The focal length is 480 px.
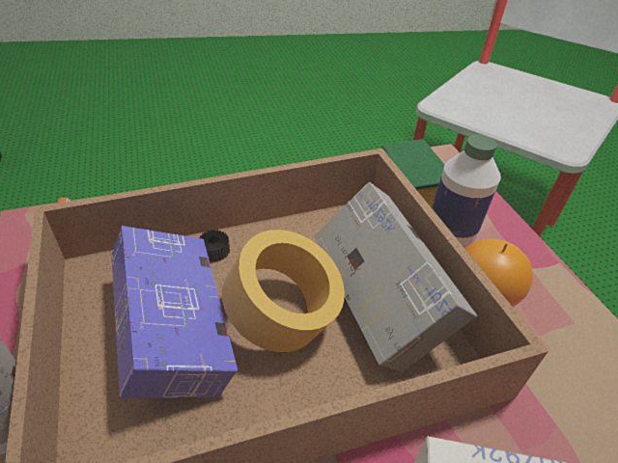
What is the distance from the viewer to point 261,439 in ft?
1.075

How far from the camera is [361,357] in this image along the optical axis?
45.6 cm

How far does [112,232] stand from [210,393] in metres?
0.228

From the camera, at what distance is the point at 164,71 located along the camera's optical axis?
2442 millimetres

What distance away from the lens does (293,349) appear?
445 millimetres

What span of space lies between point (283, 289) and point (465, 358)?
0.192 meters

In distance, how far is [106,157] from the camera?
6.111ft

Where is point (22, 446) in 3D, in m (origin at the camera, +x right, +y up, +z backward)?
(-0.193, -0.145, -0.310)

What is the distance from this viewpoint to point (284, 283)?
519 millimetres

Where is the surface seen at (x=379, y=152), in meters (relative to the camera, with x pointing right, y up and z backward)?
(0.086, 0.095, -0.584)

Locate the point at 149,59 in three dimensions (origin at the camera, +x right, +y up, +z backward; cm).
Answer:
(-87.1, 94.0, -254.7)

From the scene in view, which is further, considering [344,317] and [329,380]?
[344,317]

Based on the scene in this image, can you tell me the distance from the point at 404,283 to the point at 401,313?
0.028 meters

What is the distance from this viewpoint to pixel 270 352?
45.4 centimetres

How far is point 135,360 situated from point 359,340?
0.705ft

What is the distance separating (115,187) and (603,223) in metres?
1.733

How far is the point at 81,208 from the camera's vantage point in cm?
49.2

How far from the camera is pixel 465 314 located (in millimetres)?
411

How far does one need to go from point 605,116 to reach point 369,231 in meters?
1.135
